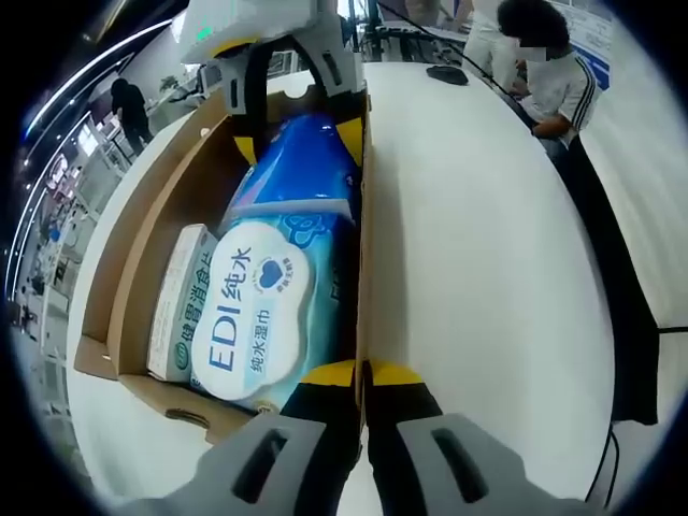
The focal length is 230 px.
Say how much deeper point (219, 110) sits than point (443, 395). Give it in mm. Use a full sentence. From the viewpoint, point (219, 110) is farther than point (443, 395) by approximately 59 mm.
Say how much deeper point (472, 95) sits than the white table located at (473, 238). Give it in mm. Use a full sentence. From the viewpoint, point (472, 95) is farther than the white table located at (473, 238) by approximately 145 mm.
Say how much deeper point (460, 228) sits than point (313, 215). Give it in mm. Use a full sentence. From the viewpoint, point (460, 228) is farther than point (313, 215) by approximately 46 mm.
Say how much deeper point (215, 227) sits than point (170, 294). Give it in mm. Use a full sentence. From the viewpoint, point (215, 227) is farther than point (170, 294) by approximately 67 mm.
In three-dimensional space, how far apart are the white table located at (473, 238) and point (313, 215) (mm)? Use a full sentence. The direct distance between the white table located at (473, 238) and point (313, 215) works out to 141 mm.
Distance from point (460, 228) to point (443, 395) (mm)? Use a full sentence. The direct distance between point (443, 395) and point (460, 228) works out to 144 mm.
